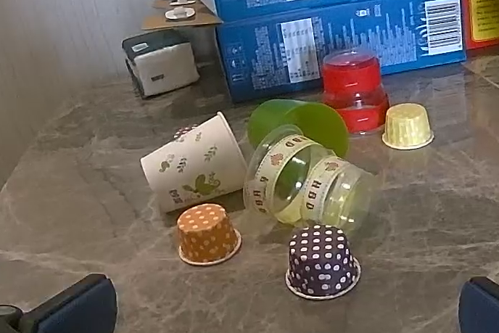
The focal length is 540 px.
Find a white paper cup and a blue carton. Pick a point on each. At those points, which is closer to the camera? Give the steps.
White paper cup: at (196, 167), depth ≈ 44.6 cm
Blue carton: at (273, 56), depth ≈ 65.4 cm
Depths: 44.6 < 65.4
Closer: white paper cup
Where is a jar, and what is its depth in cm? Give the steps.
Location: (297, 181)
Edges: (252, 159), (369, 207)
Size in pixels = √((369 - 252)² + (207 - 159)²) = 126 px
Physical size ≈ 9.4 cm
Depth = focal length · physical size / size in pixels = 540 · 9.4 / 126 = 40.3 cm
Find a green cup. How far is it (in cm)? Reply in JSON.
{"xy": [317, 122], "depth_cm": 45.7}
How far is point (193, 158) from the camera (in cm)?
44.6
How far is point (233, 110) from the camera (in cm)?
66.5
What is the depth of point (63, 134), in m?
0.699
